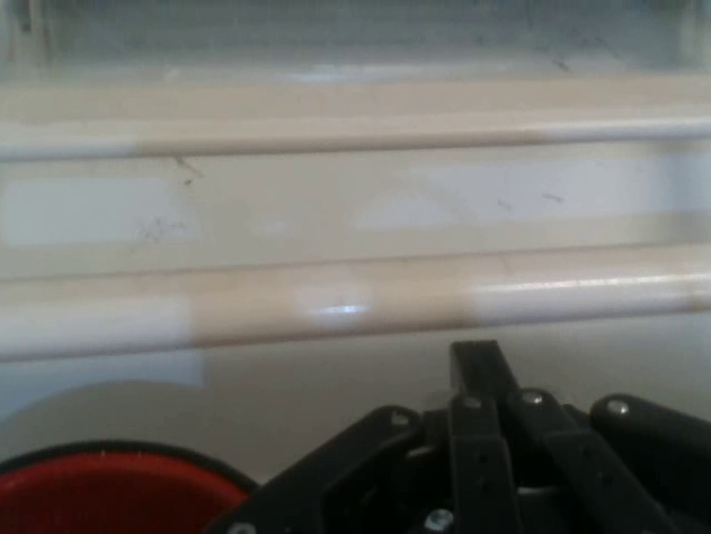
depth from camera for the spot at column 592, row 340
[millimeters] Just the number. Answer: 336
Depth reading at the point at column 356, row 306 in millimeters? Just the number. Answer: 186
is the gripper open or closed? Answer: it looks closed
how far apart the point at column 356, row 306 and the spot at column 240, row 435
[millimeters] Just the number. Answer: 148
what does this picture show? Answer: a black robot gripper and a red round object with a dark rim are in front of a scuffed, cream-colored surface with horizontal ridges.
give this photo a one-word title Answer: gripper
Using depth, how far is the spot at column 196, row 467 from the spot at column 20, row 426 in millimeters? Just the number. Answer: 132
